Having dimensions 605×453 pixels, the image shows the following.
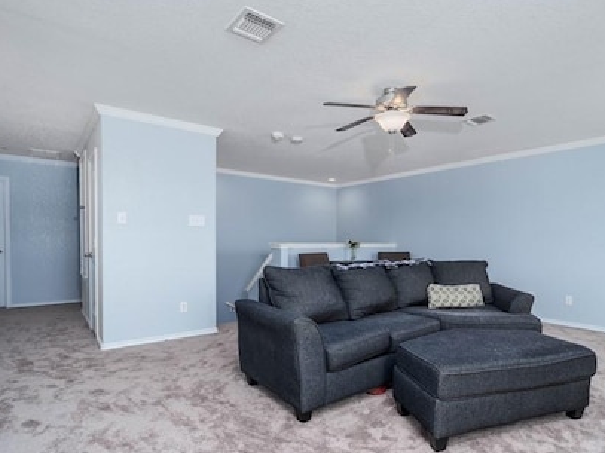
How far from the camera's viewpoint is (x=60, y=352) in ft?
12.7

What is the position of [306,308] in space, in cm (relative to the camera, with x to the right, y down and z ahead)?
(6, 62, 277)

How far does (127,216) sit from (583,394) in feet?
13.6

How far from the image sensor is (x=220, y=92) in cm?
335

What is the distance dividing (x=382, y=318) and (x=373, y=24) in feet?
6.77

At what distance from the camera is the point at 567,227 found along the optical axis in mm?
4152

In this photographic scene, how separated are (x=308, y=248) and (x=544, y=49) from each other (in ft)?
12.8

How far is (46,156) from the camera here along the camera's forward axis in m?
6.51

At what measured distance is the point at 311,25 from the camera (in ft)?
7.16

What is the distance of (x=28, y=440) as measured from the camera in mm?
2227

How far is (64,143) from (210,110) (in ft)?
8.73

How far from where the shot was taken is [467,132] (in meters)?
4.05

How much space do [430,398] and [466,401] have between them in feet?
0.62

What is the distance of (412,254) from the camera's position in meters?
6.38

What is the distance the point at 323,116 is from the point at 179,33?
5.53 feet

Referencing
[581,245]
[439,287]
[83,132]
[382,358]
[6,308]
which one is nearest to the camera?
[382,358]

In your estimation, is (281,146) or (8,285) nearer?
(281,146)

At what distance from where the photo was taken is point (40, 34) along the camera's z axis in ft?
8.46

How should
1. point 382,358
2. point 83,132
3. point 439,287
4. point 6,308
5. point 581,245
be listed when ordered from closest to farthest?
point 382,358 < point 439,287 < point 581,245 < point 83,132 < point 6,308

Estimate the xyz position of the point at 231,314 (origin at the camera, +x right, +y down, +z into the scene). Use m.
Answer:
(-1.19, 1.58, 6.82)

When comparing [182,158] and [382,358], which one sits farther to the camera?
[182,158]

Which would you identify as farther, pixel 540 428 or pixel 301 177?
pixel 301 177

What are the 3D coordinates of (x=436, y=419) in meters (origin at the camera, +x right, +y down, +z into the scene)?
(0.69, 0.99, 1.75)
